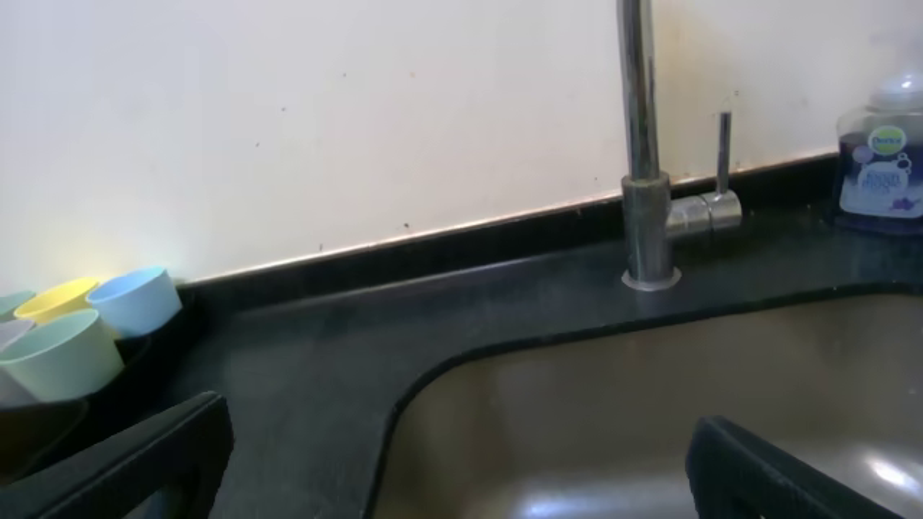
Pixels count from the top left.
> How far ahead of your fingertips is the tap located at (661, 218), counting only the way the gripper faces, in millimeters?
304mm
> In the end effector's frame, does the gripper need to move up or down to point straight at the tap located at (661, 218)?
down
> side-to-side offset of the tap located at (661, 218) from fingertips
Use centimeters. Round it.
17cm right
